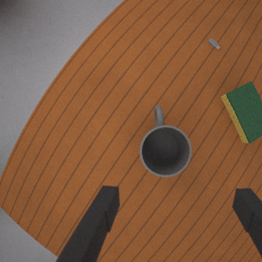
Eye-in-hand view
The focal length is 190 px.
[request] left or right of the jaws: the plug
A) right B) left
[reply] A)
[request] On which side, left or right, of the fingers is the sponge?
A) left B) right
[reply] B)
[request] Tool tip moves 20 centimeters along its heading. Still short of the plug afterwards?
A) Yes B) No
[reply] A)
